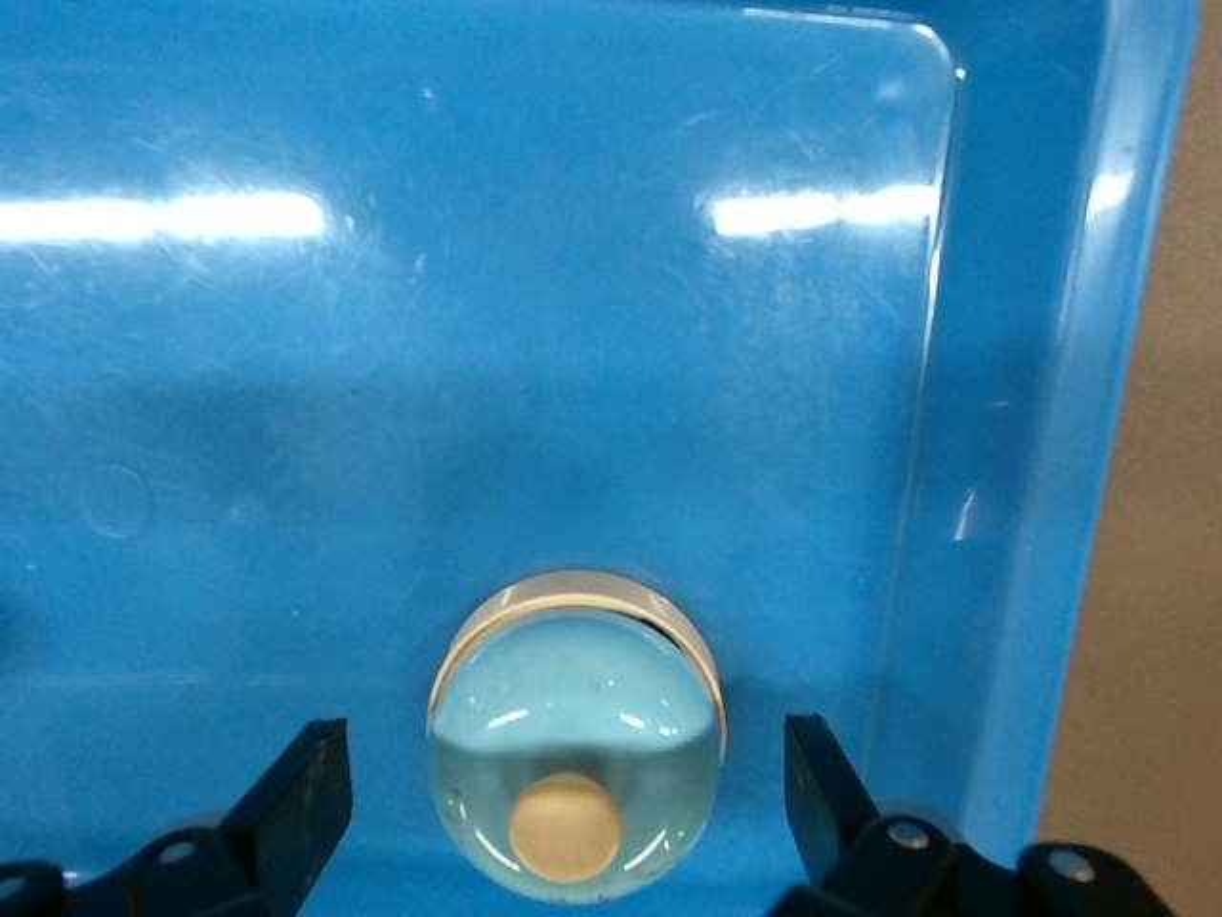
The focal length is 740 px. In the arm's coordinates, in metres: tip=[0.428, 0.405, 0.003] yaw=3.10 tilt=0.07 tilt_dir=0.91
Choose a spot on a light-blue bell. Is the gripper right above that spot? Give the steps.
Light-blue bell: pixel (575, 688)
Going straight down, the gripper lands at: (566, 730)
Error right in the image ≈ 0.005 m
Error up in the image ≈ 0.024 m
Image right, in the arm's axes = (cos(yaw), sin(yaw)) = (cos(3.10), sin(3.10)) = (-0.999, 0.042)
Image up, in the arm's axes = (-sin(yaw), cos(yaw)) = (-0.042, -0.999)
Move = error right · image right + error up · image up = 0.005 · (-0.999, 0.042) + 0.024 · (-0.042, -0.999) = (-0.006, -0.024) m
New position = tip + move = (0.428, 0.405) + (-0.006, -0.024) = (0.422, 0.381) m
Length of the move = √((-0.006)² + (-0.024)²) = 0.025 m
Lined up (within 0.02 m)? 0.025 ≥ 0.02, so no
